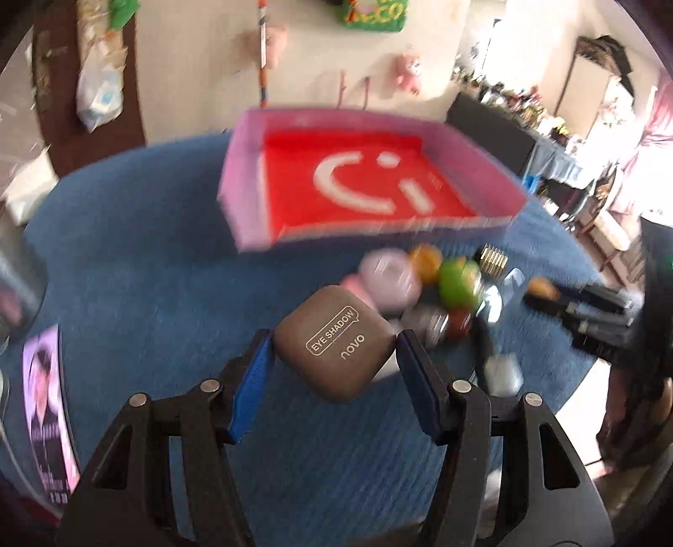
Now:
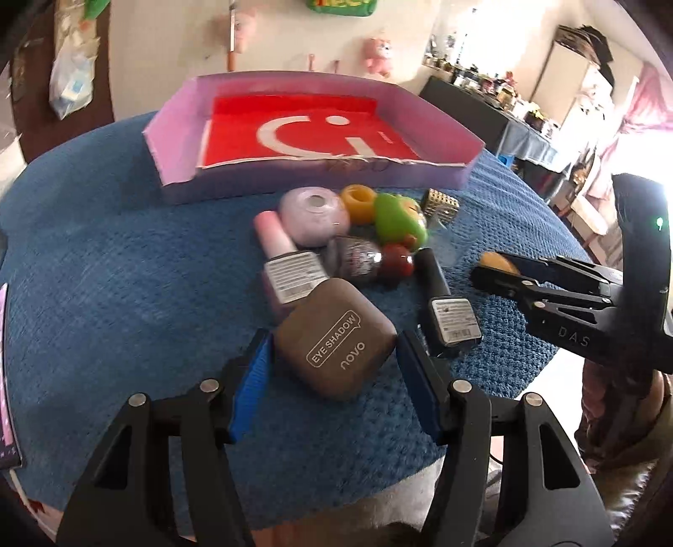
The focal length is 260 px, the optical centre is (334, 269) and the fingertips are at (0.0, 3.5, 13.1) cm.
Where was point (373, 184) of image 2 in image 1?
[432, 241]
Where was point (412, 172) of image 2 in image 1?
[466, 232]
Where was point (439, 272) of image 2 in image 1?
[491, 335]
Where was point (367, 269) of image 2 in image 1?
[436, 339]
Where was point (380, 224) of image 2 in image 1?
[445, 293]
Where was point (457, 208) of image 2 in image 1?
[504, 267]
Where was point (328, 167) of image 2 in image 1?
[398, 234]
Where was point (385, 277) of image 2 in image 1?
[448, 340]
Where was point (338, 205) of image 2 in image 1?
[411, 274]
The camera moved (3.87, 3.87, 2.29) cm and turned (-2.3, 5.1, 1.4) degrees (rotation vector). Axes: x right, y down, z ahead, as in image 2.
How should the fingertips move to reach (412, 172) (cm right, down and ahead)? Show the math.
Match in image 1: (466, 232)
Lens distortion: too large to triangulate
Depth by eye ≈ 22.3 cm
Right of the camera ≈ 7.2 cm
Down from the camera ≈ -9.0 cm
Offset = (right, down, depth) − fingertips = (7.2, -9.0, 22.3) − (0.0, 3.5, 13.1) = (7.2, -12.5, 9.2) cm
Would closing now pinch that exact spot? no
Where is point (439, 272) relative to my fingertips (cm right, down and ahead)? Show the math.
Match in image 1: (491, 335)
Lens distortion: too large to triangulate
Depth by eye ≈ 16.7 cm
Right of the camera ≈ 7.2 cm
Down from the camera ≈ 0.2 cm
Offset = (right, down, depth) − fingertips = (7.2, 0.2, 16.7) − (0.0, 3.5, 13.1) = (7.2, -3.3, 3.6) cm
Would closing now pinch that exact spot? no
